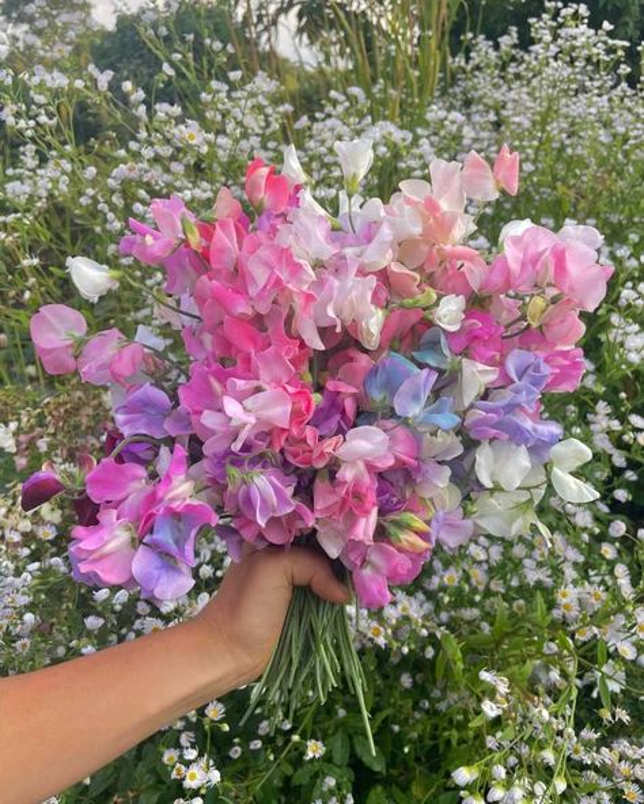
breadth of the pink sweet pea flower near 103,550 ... 1.8 inches
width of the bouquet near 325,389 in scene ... 13.9 inches
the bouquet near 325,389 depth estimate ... 29.6 inches
